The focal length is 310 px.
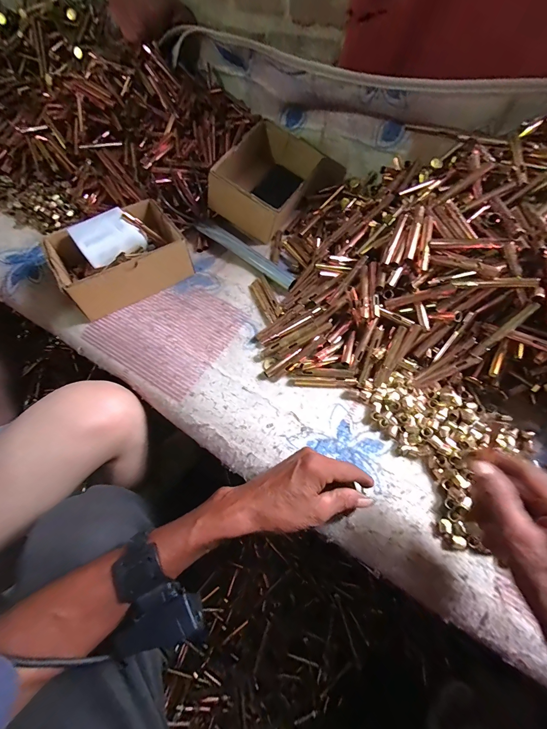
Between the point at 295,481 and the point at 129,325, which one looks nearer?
the point at 295,481

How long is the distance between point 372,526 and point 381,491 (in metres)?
0.041

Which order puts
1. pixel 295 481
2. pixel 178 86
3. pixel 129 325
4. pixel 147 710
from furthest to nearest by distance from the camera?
1. pixel 178 86
2. pixel 129 325
3. pixel 147 710
4. pixel 295 481

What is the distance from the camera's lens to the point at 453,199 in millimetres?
433

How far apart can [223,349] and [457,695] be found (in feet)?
2.575

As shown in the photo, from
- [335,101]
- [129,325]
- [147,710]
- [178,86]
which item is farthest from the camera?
[178,86]

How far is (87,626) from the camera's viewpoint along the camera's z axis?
265 millimetres

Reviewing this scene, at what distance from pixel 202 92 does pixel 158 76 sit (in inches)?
3.39

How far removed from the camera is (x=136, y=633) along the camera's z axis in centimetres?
28.3

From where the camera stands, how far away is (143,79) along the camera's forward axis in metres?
0.592

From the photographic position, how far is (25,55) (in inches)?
25.47

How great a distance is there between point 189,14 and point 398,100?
1.546 feet

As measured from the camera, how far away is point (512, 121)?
1.476 ft

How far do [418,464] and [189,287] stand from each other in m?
0.422

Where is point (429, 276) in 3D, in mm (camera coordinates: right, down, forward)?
(207, -117, 409)

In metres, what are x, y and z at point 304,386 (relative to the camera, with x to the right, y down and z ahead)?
(0.043, 0.031, 0.424)

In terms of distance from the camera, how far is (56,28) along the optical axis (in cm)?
64.3

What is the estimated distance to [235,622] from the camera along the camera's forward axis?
24.88 inches

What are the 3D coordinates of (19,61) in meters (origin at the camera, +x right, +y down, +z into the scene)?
(-0.536, -0.639, 0.652)

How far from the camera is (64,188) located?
57.0cm

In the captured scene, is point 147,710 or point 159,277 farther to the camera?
point 159,277

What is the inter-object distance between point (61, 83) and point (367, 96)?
567 mm

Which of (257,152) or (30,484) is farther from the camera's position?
(257,152)
